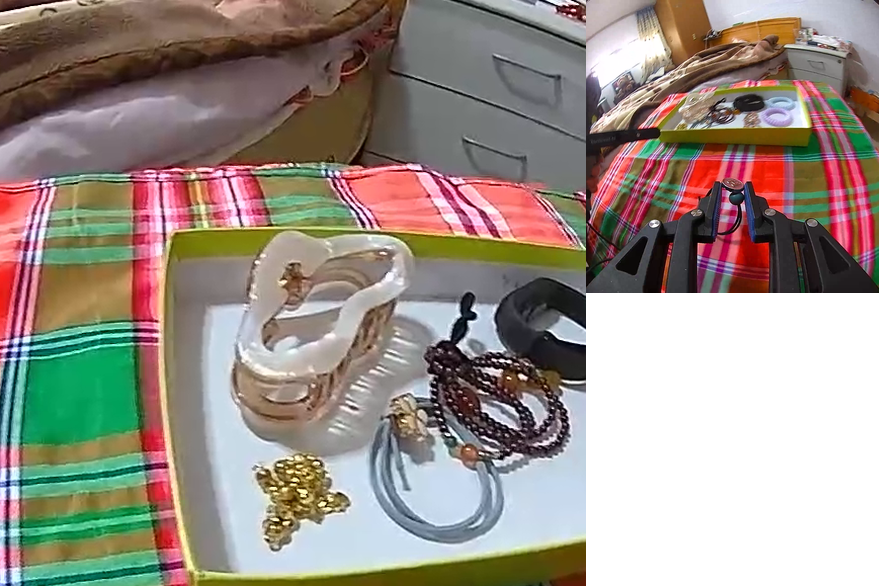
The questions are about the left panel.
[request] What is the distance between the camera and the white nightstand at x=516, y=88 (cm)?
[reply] approx. 84.8 cm
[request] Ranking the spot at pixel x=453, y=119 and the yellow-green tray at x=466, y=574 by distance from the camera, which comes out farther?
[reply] the spot at pixel x=453, y=119
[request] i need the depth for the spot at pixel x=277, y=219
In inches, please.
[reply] approx. 12.1 in
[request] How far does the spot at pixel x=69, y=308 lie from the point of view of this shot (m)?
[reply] approx. 0.246 m
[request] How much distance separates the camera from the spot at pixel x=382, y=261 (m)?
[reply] approx. 0.242 m
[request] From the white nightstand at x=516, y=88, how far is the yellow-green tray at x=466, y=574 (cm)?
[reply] approx. 84.6 cm
